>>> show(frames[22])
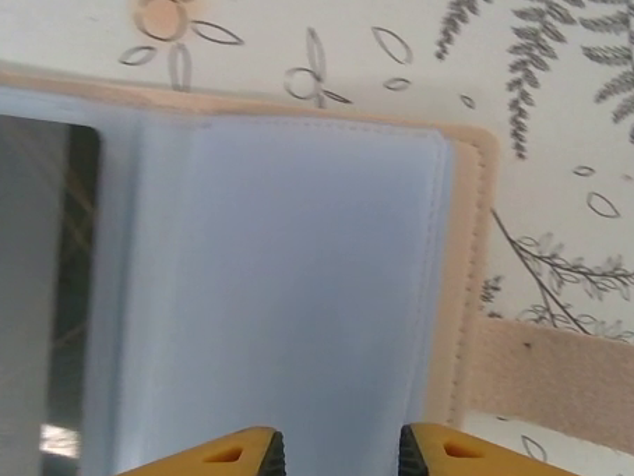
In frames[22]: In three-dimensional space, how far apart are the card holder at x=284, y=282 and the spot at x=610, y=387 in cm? about 7.0 centimetres
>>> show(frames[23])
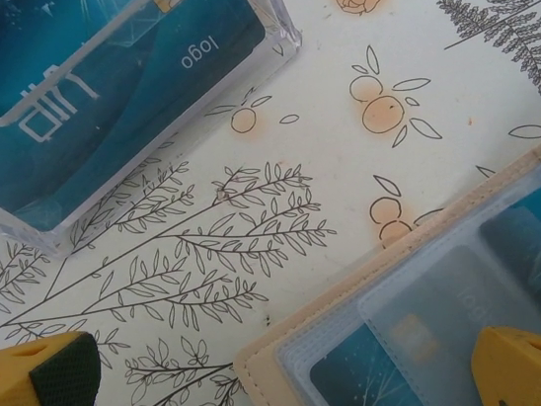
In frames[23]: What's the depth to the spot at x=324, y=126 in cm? about 12.0 centimetres
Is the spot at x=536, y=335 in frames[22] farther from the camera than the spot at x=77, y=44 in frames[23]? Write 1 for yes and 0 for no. 1
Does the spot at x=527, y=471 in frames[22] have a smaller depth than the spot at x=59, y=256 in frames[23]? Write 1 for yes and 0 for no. 1
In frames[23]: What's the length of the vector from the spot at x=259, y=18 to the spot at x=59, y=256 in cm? about 9.7 centimetres
